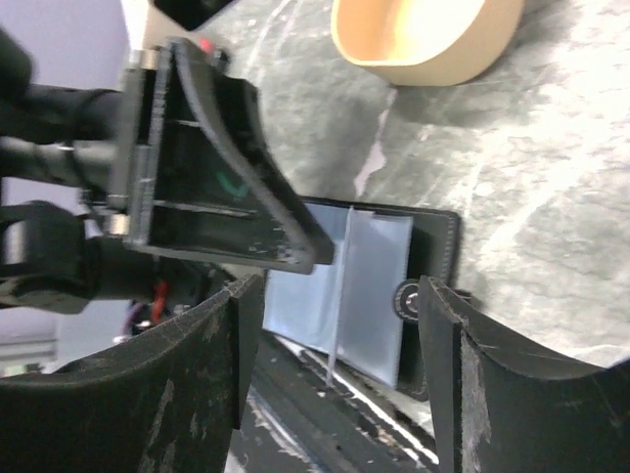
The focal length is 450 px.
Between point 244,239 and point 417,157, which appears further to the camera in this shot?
point 417,157

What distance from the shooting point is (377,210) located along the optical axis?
10.80 inches

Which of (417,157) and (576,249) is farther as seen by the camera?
(417,157)

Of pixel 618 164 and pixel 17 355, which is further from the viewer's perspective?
pixel 17 355

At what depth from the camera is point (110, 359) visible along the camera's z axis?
0.085 metres

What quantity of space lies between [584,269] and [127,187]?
0.705 feet

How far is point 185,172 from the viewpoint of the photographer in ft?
0.726

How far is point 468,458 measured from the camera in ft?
0.261

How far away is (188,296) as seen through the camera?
0.421 meters

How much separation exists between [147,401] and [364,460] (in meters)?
0.233

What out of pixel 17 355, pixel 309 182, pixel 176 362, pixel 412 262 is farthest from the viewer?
pixel 17 355

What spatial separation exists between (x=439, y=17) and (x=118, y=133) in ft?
0.620

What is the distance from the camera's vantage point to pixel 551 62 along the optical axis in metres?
0.207

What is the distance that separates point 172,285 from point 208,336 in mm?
366

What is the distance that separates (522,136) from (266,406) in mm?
257

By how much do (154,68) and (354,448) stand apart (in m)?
0.241

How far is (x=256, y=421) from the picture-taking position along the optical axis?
1.111ft

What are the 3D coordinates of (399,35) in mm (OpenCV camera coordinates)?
(53, -126, 273)

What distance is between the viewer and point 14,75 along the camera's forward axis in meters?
0.224

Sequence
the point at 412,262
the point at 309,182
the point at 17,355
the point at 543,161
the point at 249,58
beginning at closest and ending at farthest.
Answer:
1. the point at 543,161
2. the point at 412,262
3. the point at 309,182
4. the point at 249,58
5. the point at 17,355

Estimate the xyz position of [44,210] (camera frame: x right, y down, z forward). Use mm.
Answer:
(-224, -22, 389)

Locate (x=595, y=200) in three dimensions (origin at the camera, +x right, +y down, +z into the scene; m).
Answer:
(0.126, -0.016, 0.187)

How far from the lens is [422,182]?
0.841ft
